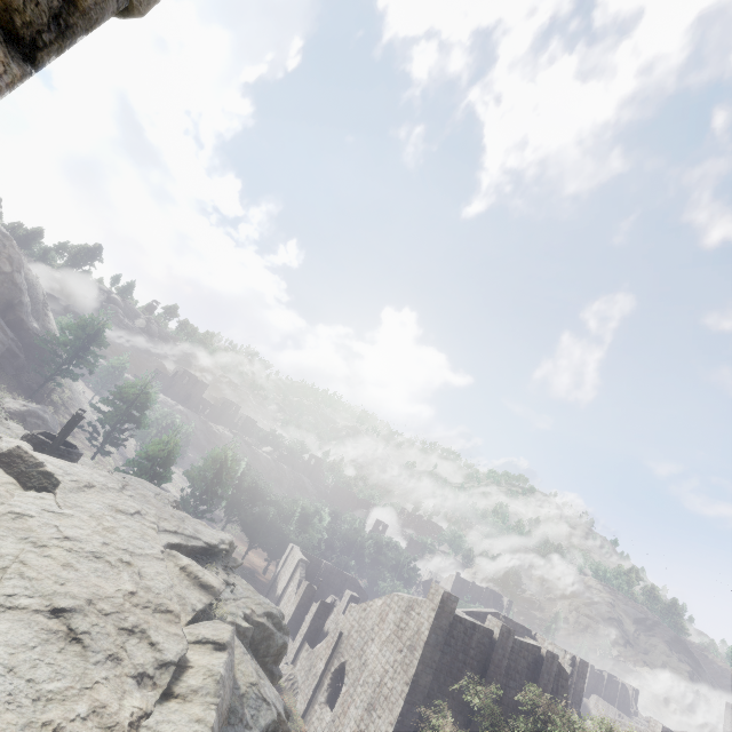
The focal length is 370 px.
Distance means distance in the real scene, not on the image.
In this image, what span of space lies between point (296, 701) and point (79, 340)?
44.1 m

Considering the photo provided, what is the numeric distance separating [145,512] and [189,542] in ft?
6.02

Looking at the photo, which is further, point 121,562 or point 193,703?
point 121,562

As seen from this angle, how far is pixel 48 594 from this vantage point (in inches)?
213

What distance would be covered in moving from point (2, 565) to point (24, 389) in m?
50.9

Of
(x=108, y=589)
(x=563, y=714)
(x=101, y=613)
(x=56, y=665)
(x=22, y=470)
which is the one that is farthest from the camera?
(x=563, y=714)

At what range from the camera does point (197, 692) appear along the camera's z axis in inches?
214

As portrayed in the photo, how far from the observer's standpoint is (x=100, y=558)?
688 centimetres

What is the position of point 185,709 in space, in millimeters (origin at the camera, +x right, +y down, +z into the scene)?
(-2507, 4783, 5094)

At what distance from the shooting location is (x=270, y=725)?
7258mm

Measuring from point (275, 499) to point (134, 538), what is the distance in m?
53.1

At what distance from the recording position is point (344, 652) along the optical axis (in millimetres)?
27250

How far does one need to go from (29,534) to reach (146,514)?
443 cm

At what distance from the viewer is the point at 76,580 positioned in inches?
235

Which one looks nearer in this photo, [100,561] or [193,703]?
[193,703]

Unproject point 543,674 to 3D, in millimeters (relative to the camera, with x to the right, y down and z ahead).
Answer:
(11693, 20265, 24062)

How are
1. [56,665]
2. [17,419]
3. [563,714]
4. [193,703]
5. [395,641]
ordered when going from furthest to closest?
[17,419], [395,641], [563,714], [193,703], [56,665]

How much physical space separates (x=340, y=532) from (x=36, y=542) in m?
74.6

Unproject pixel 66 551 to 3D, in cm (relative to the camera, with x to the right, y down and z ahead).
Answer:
(-535, 332, 655)

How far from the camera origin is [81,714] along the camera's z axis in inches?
162

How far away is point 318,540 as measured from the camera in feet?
197

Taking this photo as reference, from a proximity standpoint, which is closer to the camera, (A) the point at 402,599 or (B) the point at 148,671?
(B) the point at 148,671

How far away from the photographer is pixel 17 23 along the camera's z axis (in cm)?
161
